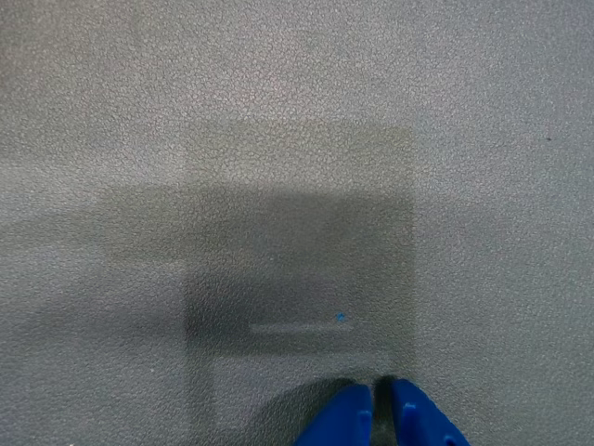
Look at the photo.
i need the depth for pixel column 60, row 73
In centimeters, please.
8.8 centimeters.
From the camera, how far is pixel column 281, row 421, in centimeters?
9.1 centimeters.
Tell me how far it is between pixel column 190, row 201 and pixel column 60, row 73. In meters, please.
0.049 meters.
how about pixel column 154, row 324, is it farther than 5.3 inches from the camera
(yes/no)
No.
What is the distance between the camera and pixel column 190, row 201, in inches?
3.5 inches.
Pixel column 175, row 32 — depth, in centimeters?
9.0 centimeters.
